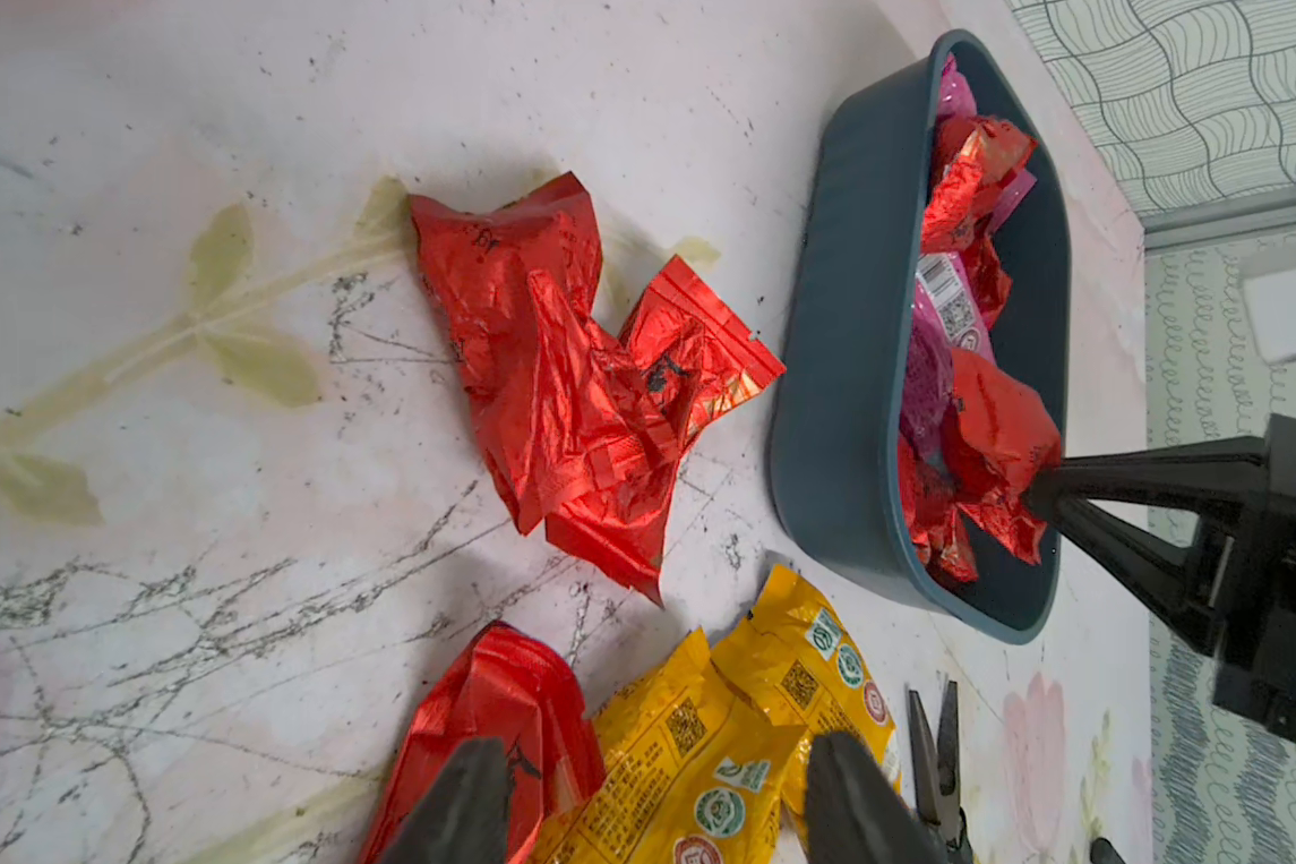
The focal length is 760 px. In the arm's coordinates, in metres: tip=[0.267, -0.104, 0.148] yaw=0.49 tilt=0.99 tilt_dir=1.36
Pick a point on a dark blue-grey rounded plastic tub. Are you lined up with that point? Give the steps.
Dark blue-grey rounded plastic tub: pixel (833, 428)
Spot straight below the gripper: (288, 663)
Gap right in the picture ≈ 0.177 m
Gap up in the picture ≈ 0.064 m
Picture right, in the arm's axes = (cos(yaw), sin(yaw)) = (cos(0.49), sin(0.49)) = (0.882, 0.471)
Picture up, in the arm's axes = (-sin(yaw), cos(yaw)) = (-0.471, 0.882)
Move = gap right × picture right + gap up × picture up = 0.177 × (0.882, 0.471) + 0.064 × (-0.471, 0.882) = (0.126, 0.140) m
Target = tip + move = (0.267, -0.104) + (0.126, 0.140) = (0.393, 0.036) m
Length of the move = √(0.126² + 0.140²) = 0.188 m
Lined up (within 0.02 m)? 0.188 ≥ 0.02, so no
